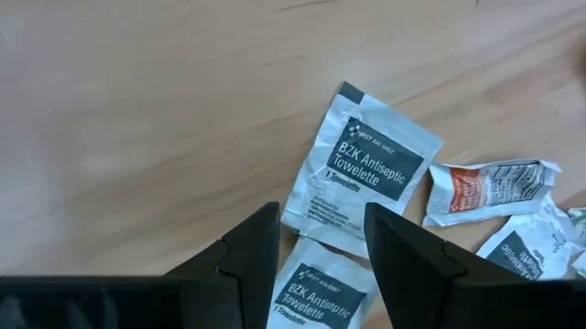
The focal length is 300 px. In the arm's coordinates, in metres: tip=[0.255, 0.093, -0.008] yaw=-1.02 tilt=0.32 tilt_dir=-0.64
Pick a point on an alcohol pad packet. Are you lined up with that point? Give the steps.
Alcohol pad packet: at (326, 289)
Going straight down, the gripper lands at: (322, 219)
Error right in the picture ≈ 0.002 m
Error up in the picture ≈ -0.028 m
Picture right, in the arm's axes = (cos(yaw), sin(yaw)) = (cos(-1.02), sin(-1.02)) = (0.523, -0.852)
Picture up, in the arm's axes = (-sin(yaw), cos(yaw)) = (0.852, 0.523)
Move = error right × picture right + error up × picture up = 0.002 × (0.523, -0.852) + (-0.028) × (0.852, 0.523) = (-0.023, -0.016) m
Goal = tip + move = (0.255, 0.093) + (-0.023, -0.016) = (0.232, 0.077) m
Distance to move = √((-0.023)² + (-0.016)²) = 0.028 m
Lined up (within 0.02 m)? 0.028 ≥ 0.02, so no
